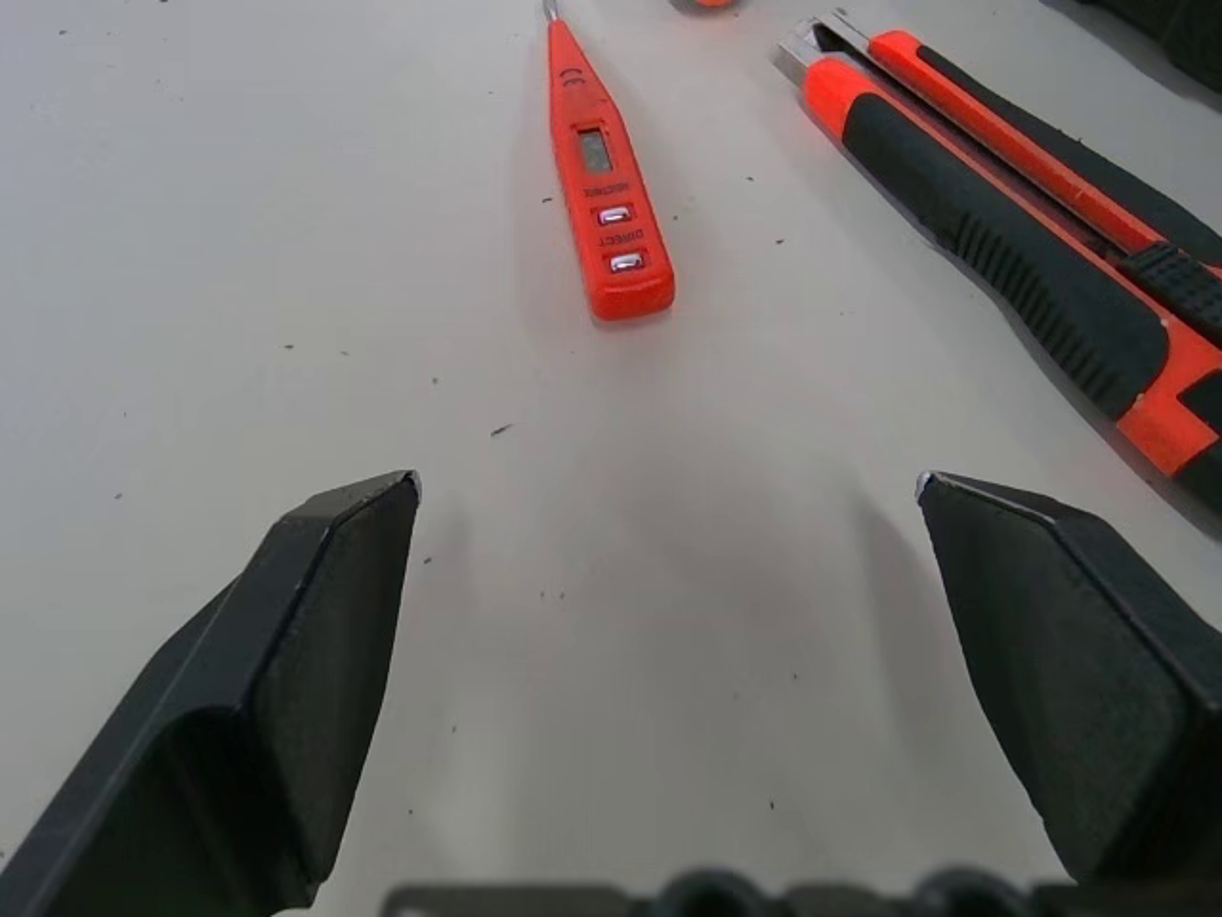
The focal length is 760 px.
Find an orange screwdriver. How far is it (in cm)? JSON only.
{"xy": [608, 180], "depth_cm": 15.5}
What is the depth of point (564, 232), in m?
0.156
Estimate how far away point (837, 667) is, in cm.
11.2
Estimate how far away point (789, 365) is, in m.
0.138
